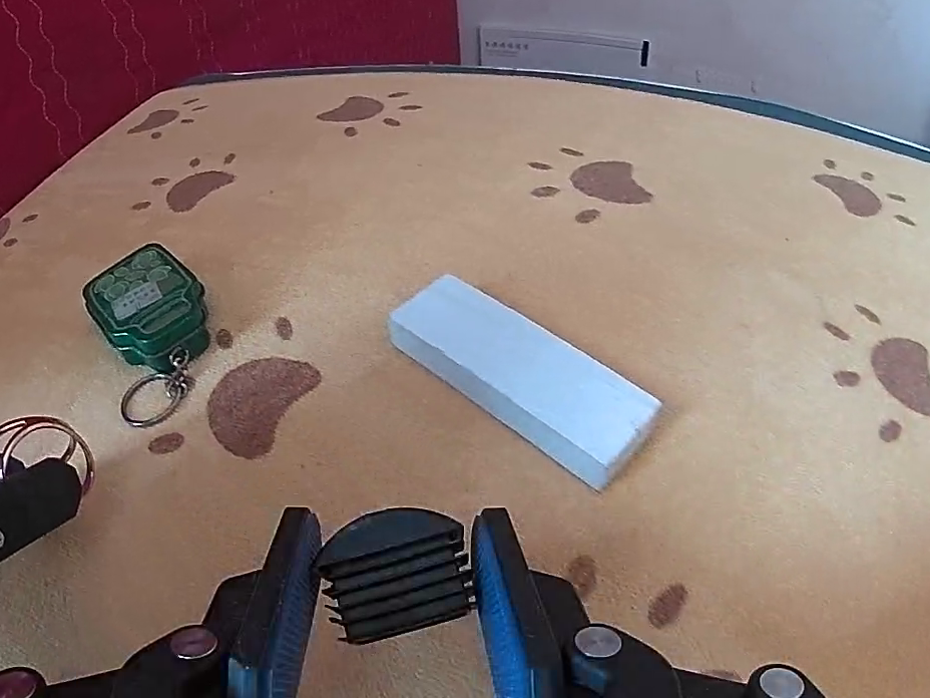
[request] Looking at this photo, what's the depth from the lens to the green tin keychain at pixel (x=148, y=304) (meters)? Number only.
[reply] 0.227
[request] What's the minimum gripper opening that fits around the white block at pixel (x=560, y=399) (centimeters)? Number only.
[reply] 3.2
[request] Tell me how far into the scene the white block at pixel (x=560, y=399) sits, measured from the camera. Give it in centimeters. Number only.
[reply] 17.7
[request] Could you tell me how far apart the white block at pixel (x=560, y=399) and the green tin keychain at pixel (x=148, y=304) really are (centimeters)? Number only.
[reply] 15.7
